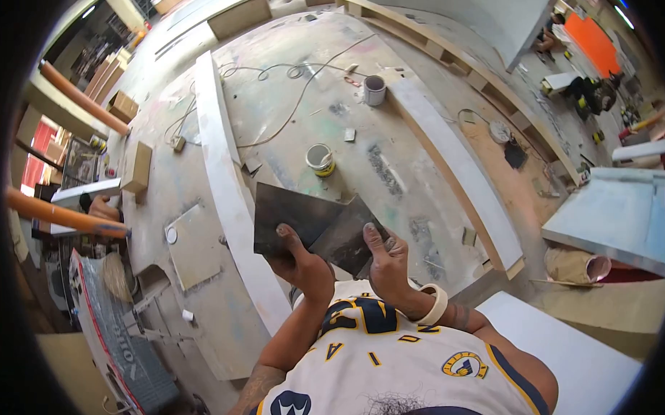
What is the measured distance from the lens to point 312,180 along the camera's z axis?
148.3cm

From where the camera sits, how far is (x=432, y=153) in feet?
4.42

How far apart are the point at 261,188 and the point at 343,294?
368 mm

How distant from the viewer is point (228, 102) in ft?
5.50

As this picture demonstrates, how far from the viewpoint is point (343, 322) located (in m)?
0.37

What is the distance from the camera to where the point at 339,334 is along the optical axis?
318mm

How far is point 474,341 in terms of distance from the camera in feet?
0.75

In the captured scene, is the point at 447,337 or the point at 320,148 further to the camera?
the point at 320,148

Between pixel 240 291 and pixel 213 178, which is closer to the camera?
pixel 213 178

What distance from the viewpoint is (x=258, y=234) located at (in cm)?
29.3

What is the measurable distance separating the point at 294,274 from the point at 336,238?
0.09m

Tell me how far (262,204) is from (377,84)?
53.49 inches

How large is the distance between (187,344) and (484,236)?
8.002 feet

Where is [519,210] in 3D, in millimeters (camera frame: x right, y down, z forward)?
(1506, 38, 1324)

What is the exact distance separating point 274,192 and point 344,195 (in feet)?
3.80

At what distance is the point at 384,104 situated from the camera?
1.47 m

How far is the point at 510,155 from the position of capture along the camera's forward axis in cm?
137.6

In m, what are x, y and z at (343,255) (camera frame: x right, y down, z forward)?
(0.017, 0.074, 0.336)

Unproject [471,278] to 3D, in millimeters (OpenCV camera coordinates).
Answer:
(930, 492, 1224)

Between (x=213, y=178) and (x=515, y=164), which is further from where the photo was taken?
(x=515, y=164)

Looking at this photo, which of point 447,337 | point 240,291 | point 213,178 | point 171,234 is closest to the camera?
point 447,337

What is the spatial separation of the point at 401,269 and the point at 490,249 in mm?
1258

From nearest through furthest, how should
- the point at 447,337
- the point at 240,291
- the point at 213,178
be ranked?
the point at 447,337 → the point at 213,178 → the point at 240,291
